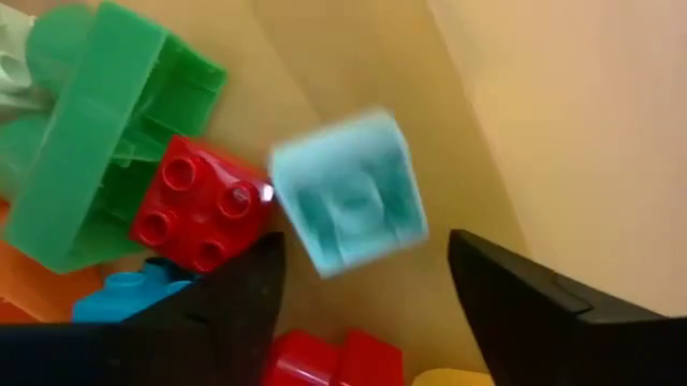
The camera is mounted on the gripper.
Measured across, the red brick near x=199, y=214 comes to 3 centimeters.
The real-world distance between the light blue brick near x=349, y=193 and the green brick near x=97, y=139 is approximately 6 centimeters.
